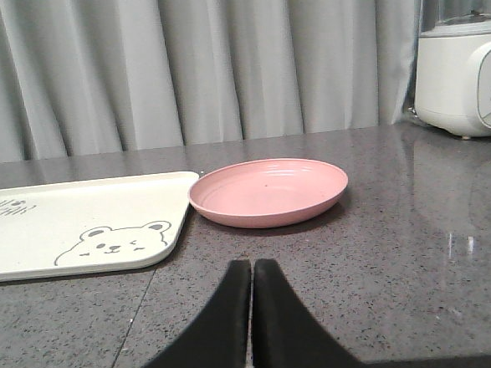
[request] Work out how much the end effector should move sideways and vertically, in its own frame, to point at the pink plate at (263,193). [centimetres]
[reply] The alignment correction needed for the pink plate at (263,193) in the gripper frame is 2 cm right and 13 cm down.
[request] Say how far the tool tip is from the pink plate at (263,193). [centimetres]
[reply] It measures 43 cm.
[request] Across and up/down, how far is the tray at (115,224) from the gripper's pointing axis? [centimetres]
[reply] The sideways and vertical offset from the gripper's axis to the tray at (115,224) is 16 cm left and 15 cm down.
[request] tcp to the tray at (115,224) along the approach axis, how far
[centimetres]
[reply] Estimated 35 cm.
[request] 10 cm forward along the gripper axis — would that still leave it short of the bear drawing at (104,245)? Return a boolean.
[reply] True
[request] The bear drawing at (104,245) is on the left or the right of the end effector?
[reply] For the bear drawing at (104,245), it's left.
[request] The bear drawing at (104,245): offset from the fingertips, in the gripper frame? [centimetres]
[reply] Move 16 cm left, 15 cm down and 30 cm forward.
